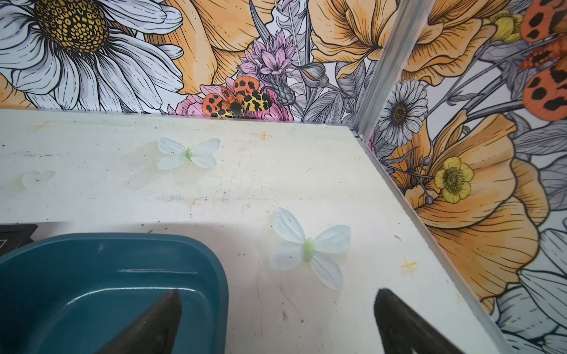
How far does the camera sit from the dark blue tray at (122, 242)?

15.2 cm

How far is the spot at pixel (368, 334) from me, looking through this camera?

18.9 cm

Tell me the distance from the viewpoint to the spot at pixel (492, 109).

26.0 cm

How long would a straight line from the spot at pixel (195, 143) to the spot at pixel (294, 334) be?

31.0 cm

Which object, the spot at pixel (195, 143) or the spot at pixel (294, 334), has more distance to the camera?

The spot at pixel (195, 143)

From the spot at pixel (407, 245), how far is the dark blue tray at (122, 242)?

31.3 cm

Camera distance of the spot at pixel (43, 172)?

27.2 cm

